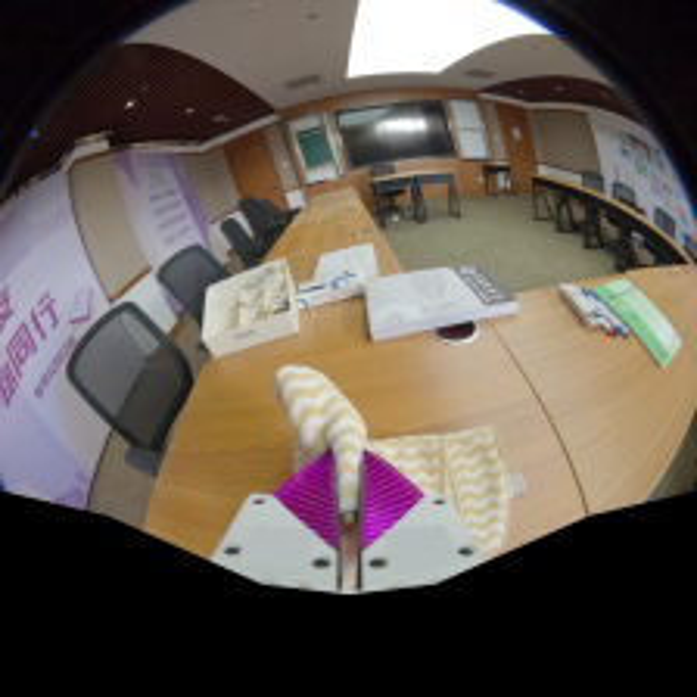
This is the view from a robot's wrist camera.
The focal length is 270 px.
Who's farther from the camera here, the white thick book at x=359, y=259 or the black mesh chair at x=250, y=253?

the black mesh chair

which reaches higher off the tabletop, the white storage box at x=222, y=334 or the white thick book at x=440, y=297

the white storage box

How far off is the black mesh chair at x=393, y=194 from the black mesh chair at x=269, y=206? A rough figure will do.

approximately 217 cm

